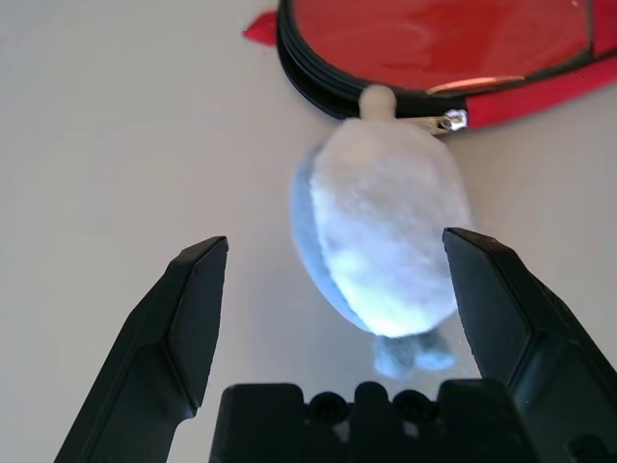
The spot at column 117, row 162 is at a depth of 25.8 centimeters.
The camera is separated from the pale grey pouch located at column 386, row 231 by 13.5 centimeters.
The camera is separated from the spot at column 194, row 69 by 26.2 centimeters.
